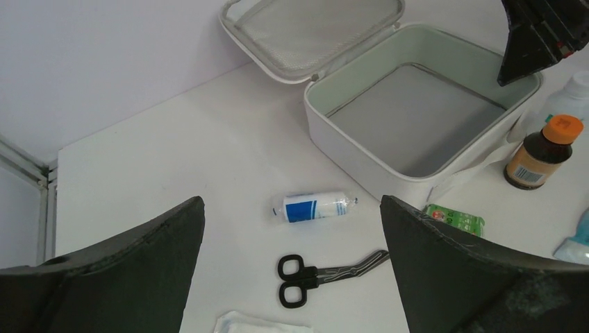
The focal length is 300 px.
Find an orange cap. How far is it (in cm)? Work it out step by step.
Pixel: (563, 128)
Opposite edges: (553, 142), (572, 116)
Span in pixels = √((572 - 553)² + (142 - 116)²) = 32 px
True span ≈ 3.2 cm
Distance = focal length · true span / span in pixels = 300 · 3.2 / 32 = 30.0 cm
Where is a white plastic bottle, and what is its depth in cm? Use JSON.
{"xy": [567, 102], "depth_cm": 34.9}
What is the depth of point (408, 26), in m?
0.478
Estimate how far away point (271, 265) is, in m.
0.373
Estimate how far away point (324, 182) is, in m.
0.431
